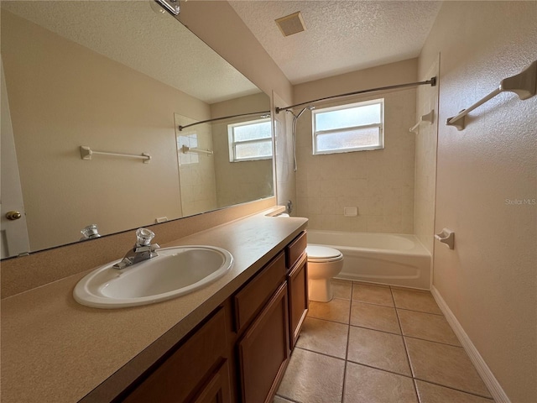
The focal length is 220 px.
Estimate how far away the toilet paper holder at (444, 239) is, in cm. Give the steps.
Edge pixels: (449, 229), (449, 249)
Real size ~ 13.6 cm
Size in pixels = 249 - 229 = 20 px
Distance from the camera = focal length * real size / size in pixels = 220 * 13.6 / 20 = 149.6 cm
